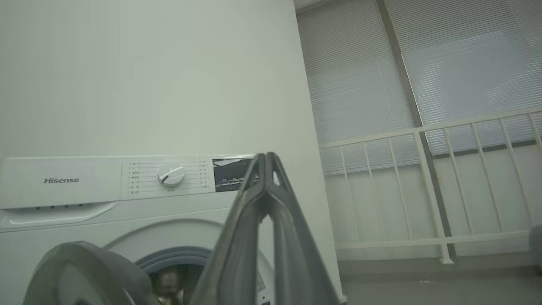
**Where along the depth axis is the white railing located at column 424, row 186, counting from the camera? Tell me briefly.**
The white railing located at column 424, row 186 has a depth from the camera of 1.59m.

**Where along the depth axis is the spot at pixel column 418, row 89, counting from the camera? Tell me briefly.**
The spot at pixel column 418, row 89 has a depth from the camera of 1.59m.

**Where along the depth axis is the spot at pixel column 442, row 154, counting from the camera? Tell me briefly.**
The spot at pixel column 442, row 154 has a depth from the camera of 1.51m.

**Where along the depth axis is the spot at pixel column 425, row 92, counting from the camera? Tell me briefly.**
The spot at pixel column 425, row 92 has a depth from the camera of 1.57m.

